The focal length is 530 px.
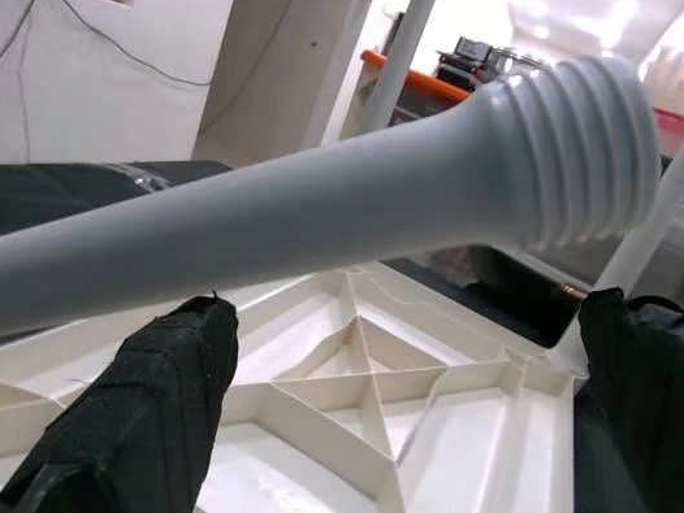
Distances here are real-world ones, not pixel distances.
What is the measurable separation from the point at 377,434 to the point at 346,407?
0.04m

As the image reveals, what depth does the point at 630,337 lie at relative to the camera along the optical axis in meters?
0.08

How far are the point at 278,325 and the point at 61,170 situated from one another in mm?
338

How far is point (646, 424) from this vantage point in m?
0.08

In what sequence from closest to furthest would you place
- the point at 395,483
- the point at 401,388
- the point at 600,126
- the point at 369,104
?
the point at 600,126, the point at 395,483, the point at 401,388, the point at 369,104

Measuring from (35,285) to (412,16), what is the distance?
1.826 ft

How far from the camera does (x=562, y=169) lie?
0.07 meters

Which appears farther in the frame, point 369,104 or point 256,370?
point 369,104

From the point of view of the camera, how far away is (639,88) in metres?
0.07

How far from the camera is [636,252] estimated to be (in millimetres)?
473

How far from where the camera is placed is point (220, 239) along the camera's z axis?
90 millimetres

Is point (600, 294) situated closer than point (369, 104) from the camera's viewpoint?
Yes

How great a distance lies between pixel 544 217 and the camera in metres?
0.08

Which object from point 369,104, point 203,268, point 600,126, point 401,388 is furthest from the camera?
point 369,104

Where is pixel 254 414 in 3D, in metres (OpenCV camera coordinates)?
(-0.045, 0.081, 0.272)

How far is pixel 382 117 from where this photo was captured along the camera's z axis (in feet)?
1.96

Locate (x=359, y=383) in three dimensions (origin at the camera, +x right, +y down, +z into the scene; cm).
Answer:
(1.1, 7.7, 31.9)

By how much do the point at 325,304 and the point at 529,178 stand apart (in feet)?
1.22

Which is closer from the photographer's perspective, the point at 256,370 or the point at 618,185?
the point at 618,185

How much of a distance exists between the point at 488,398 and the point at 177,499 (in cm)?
35.5

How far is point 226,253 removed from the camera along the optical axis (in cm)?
9.1

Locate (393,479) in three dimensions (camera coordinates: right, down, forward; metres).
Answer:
(0.024, 0.105, 0.246)

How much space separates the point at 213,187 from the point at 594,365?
74 millimetres
